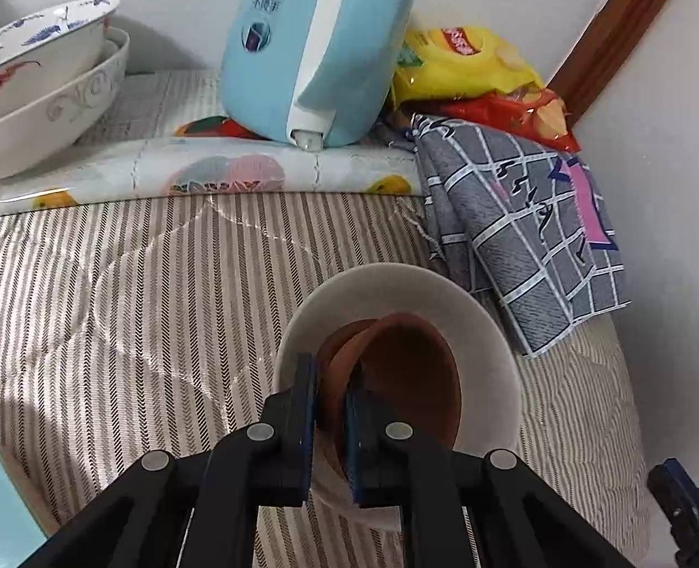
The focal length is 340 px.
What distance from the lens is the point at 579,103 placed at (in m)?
0.40

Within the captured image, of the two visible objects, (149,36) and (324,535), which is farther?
(149,36)

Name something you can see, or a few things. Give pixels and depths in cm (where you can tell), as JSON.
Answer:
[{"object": "small brown bowl", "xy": [409, 376], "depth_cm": 14.0}, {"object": "blue kettle", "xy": [321, 23], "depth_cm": 15.8}, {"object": "folded checked cloth", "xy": [524, 226]}, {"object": "white bowl", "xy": [387, 276], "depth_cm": 16.2}]

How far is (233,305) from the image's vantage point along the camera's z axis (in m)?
0.19

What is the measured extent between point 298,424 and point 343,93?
0.18m

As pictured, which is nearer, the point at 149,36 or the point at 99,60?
the point at 99,60

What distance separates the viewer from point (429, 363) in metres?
0.14

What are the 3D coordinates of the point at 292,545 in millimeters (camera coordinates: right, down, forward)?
(-27, 135, 135)

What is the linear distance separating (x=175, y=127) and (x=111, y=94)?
6.7 cm

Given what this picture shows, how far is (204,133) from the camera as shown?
0.24 metres

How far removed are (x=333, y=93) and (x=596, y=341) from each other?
1.138 ft

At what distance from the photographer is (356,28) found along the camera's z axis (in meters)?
0.13

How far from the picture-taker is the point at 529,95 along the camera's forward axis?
0.28 metres

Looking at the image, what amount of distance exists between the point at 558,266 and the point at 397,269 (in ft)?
0.64

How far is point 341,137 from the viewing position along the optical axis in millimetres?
249

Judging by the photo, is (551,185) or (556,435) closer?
(556,435)

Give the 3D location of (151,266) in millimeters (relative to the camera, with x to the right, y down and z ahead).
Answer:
(-117, -10, 177)

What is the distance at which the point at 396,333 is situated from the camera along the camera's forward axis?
0.424 ft
